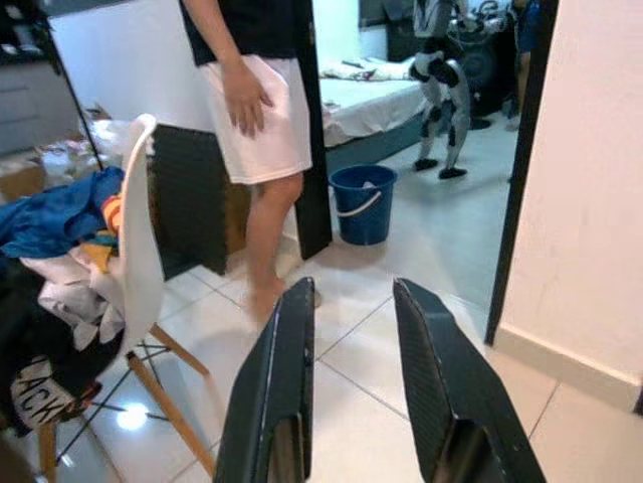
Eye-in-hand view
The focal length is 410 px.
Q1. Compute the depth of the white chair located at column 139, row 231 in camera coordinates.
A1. 0.662 m

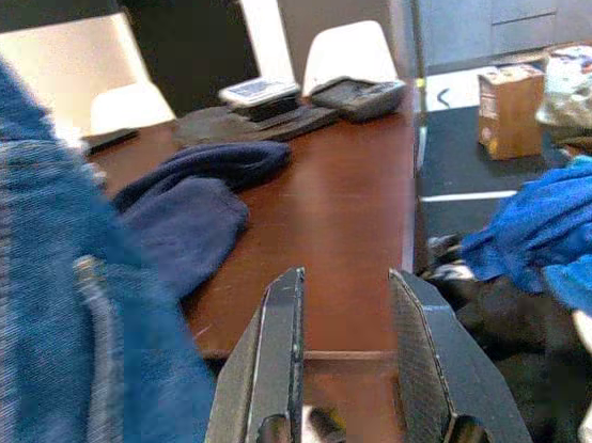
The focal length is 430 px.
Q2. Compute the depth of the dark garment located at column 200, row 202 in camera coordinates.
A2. 0.390 m

